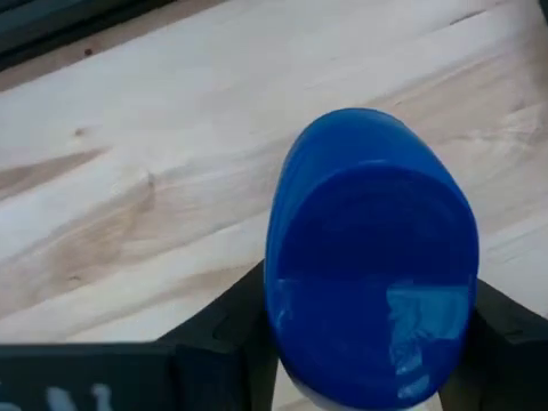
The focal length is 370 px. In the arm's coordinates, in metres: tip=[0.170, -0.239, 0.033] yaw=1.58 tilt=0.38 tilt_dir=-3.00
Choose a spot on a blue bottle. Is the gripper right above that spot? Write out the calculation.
Blue bottle: pixel (373, 243)
Going straight down, the gripper lands at: (344, 271)
Offset right in the image ≈ 0.004 m
Offset up in the image ≈ 0.012 m
Image right, in the arm's axes = (cos(yaw), sin(yaw)) = (cos(1.58), sin(1.58)) = (-0.009, 1.000)
Image up, in the arm's axes = (-sin(yaw), cos(yaw)) = (-1.000, -0.009)
Move = offset right · image right + offset up · image up = 0.004 · (-0.009, 1.000) + 0.012 · (-1.000, -0.009) = (-0.012, 0.004) m
Goal = tip + move = (0.170, -0.239) + (-0.012, 0.004) = (0.158, -0.235) m
Distance to move = √((-0.012)² + 0.004²) = 0.013 m
Lined up (within 0.02 m)? 0.013 < 0.02, so yes
